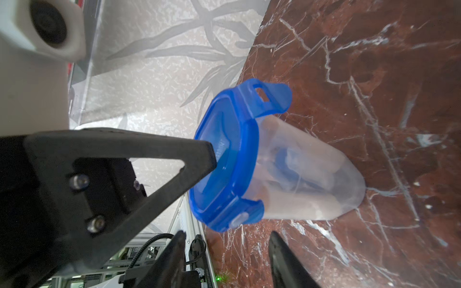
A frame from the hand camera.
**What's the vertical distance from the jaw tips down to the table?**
13 cm

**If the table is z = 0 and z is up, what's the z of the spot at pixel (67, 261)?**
21 cm

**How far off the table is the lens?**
19 cm

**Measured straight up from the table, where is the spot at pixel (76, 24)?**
24 cm

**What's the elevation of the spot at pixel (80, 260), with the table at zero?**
20 cm

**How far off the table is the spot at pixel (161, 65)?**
19 cm

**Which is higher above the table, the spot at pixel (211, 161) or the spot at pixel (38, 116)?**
The spot at pixel (38, 116)

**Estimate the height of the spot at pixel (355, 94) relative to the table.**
0 cm

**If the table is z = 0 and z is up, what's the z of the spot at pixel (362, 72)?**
0 cm

